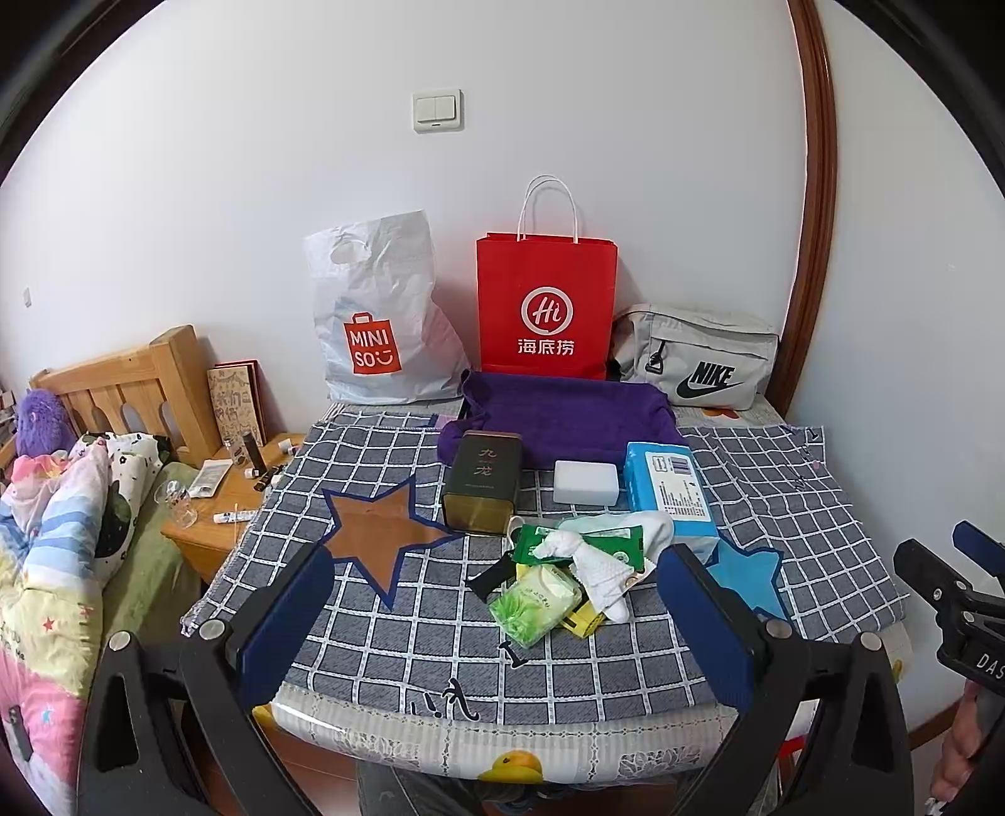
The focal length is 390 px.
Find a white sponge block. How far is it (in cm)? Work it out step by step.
Position in the image: (581, 483)
Endpoints: (553, 481), (618, 485)
Span in pixels = √((618 − 553)² + (485 − 481)²) = 65 px
True span ≈ 8.1 cm
Depth = focal length × true span / span in pixels = 390 × 8.1 / 65 = 48.6 cm
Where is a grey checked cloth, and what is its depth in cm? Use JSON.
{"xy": [434, 655], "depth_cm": 31.4}
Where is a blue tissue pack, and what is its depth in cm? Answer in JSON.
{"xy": [661, 474], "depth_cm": 43.4}
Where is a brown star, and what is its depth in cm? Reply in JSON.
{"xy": [375, 531], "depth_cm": 43.2}
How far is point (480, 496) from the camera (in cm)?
40.4
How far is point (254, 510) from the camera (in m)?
0.670
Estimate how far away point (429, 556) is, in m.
0.409
